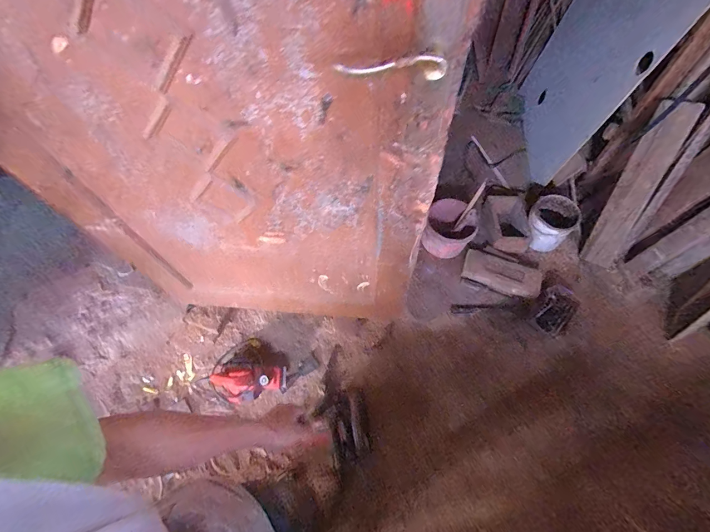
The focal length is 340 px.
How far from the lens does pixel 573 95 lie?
157.3 cm

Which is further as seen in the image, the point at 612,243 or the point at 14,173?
the point at 612,243

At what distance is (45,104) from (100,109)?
8.5cm

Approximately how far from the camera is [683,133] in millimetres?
1102

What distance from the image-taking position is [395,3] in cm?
36.2

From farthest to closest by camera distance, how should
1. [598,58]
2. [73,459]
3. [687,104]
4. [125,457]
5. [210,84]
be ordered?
1. [598,58]
2. [687,104]
3. [210,84]
4. [125,457]
5. [73,459]

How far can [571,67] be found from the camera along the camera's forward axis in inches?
61.53

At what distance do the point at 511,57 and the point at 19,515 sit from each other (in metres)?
2.21

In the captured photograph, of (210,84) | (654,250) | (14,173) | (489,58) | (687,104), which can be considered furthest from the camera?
(489,58)

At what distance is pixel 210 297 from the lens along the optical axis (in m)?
1.19

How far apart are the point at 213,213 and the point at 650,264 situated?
1566mm

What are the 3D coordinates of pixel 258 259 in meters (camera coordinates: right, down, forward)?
(-0.254, -0.018, 0.902)

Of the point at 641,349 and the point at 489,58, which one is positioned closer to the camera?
the point at 641,349

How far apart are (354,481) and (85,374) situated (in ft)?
3.31

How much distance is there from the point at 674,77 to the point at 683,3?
367 mm

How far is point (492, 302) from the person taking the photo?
1.33m

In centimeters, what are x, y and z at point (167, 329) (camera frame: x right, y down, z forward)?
(-69.6, 23.7, 127.5)

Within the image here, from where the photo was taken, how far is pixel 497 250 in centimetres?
138.7

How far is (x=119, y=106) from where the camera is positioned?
52.8 centimetres

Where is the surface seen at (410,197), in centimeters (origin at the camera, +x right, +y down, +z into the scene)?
(10.1, -12.3, 62.0)

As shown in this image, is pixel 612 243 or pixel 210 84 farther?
pixel 612 243

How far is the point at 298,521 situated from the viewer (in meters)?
1.07

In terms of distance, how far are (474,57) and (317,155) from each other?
1512mm
